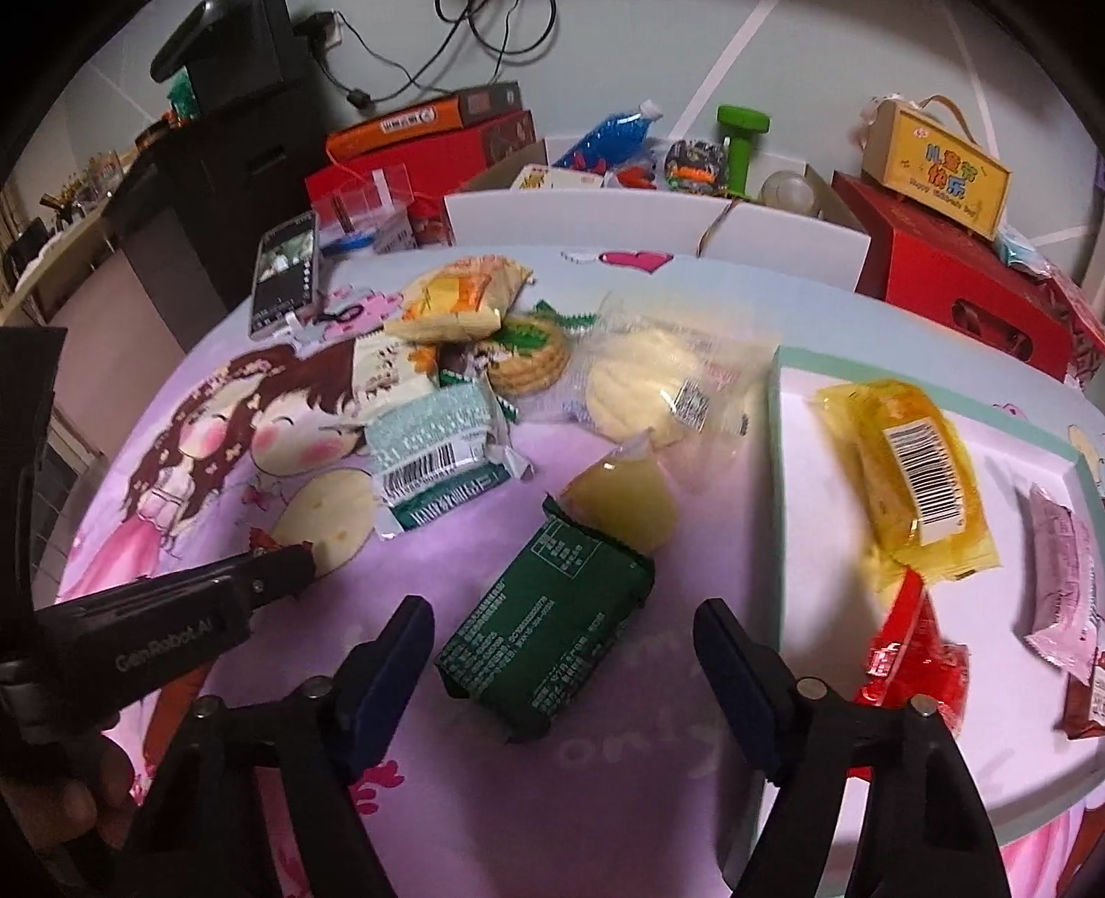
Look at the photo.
Counting objects from the left edge of the photo, would the yellow barcoded packet seen at (905, 476) be counted before the dark green packet seen at (545, 629)?
no
Which side of the frame, right or left, would you cut away to lose the yellow barcoded packet seen at (905, 476) while keeping the dark green packet seen at (545, 629)?
right
Were the photo printed and hung upside down on a wall, which of the dark green packet seen at (545, 629) or the yellow barcoded packet seen at (905, 476) would be seen nearer the floor?
the yellow barcoded packet
